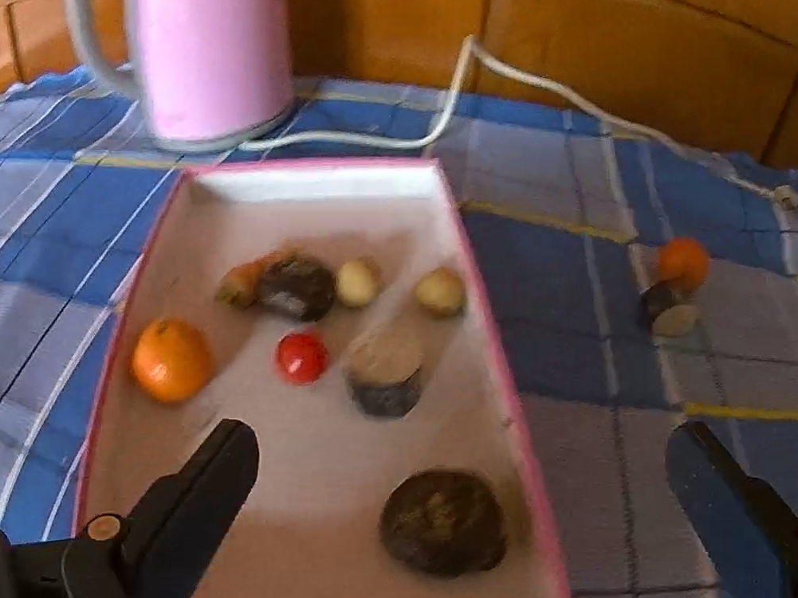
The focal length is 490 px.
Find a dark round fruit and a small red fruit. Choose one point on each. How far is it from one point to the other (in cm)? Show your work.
Dark round fruit: at (442, 522), depth: about 15.8 cm
Small red fruit: at (302, 356), depth: about 21.1 cm
Difference across the image: about 8.2 cm
Depth difference = 21.1 - 15.8 = 5.3 cm
Straight-line distance = sqrt(difference across the image^2 + depth difference^2) = sqrt(8.2^2 + 5.3^2) = 9.8 cm
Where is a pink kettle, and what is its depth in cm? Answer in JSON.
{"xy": [210, 11], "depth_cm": 29.7}
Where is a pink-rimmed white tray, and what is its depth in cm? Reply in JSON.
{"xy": [432, 201], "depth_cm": 33.2}
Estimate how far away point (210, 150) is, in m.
0.363
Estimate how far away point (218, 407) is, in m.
0.204
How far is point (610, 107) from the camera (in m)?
0.514
